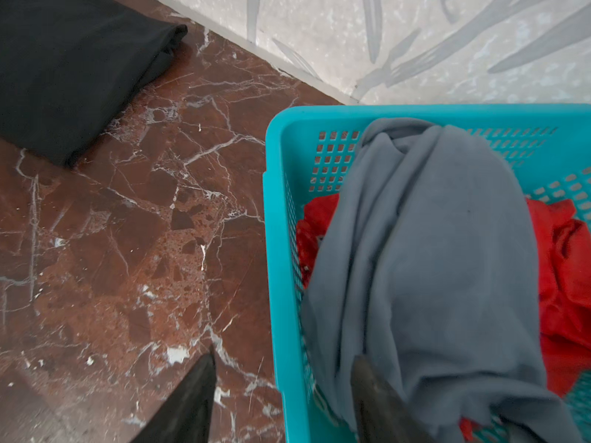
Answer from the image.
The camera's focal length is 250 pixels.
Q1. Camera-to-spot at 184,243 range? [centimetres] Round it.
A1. Approximately 27 cm.

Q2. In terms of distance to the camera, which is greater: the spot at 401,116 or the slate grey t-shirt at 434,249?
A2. Farther: the spot at 401,116

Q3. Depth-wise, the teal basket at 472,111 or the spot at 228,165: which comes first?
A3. That would be the teal basket at 472,111.

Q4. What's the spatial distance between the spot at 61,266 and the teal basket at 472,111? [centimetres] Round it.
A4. Best guess: 43 cm.

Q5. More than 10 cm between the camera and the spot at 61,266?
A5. Yes

